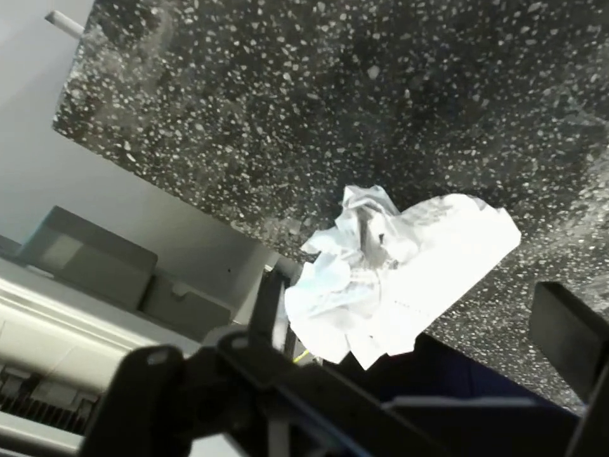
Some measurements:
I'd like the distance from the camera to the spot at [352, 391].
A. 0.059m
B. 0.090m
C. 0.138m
B. 0.090m
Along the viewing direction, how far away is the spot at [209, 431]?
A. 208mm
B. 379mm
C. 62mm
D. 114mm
D. 114mm
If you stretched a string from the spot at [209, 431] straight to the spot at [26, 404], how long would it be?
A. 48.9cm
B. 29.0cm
A. 48.9cm
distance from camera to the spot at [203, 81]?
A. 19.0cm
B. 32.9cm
A. 19.0cm
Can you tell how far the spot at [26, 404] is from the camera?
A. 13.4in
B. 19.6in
B. 19.6in
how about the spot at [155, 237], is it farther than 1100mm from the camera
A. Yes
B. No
B. No
